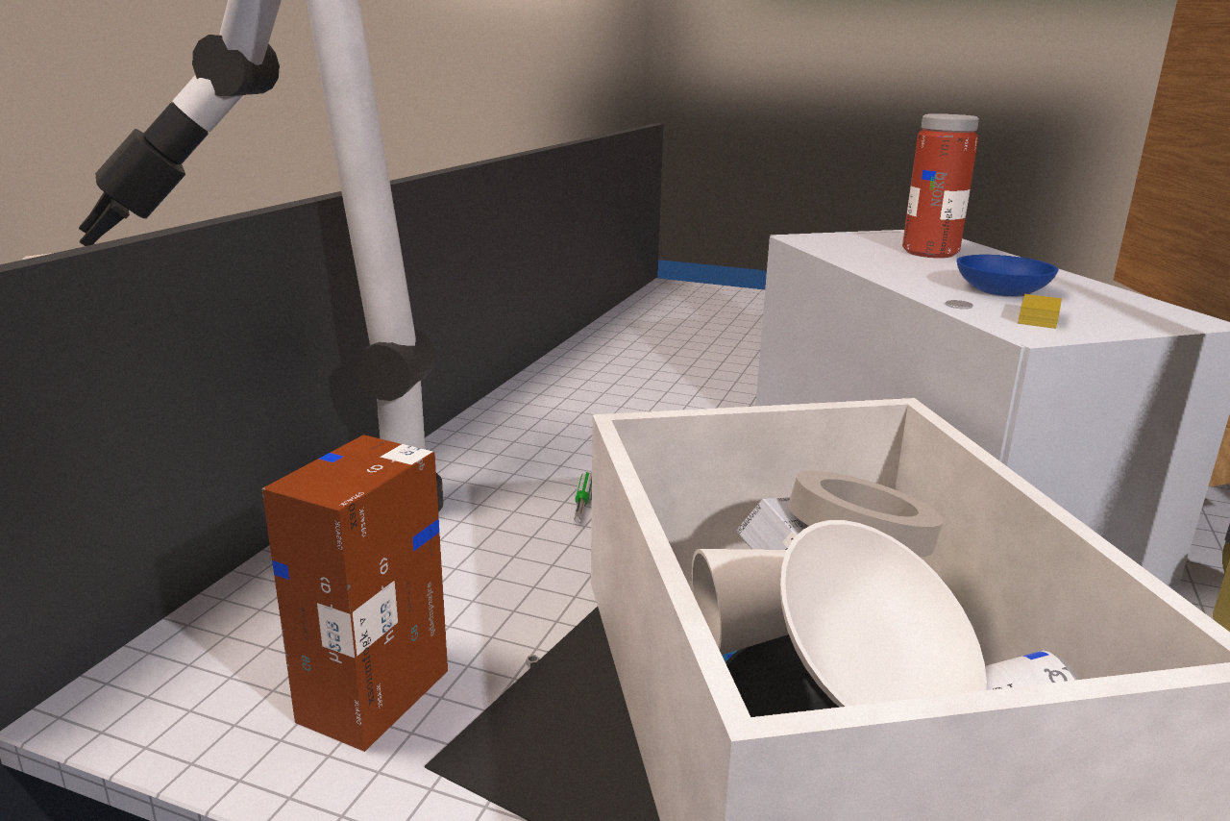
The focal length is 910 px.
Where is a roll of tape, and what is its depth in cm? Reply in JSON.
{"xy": [869, 496], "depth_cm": 73.4}
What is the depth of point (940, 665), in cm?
54.1
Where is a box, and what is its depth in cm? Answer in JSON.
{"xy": [358, 585], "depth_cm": 59.8}
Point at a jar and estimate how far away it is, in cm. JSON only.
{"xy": [940, 185], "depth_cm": 97.6}
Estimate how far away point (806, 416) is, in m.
0.804
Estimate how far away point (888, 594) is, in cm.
56.6
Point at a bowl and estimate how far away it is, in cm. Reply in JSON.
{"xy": [1005, 281], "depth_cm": 83.2}
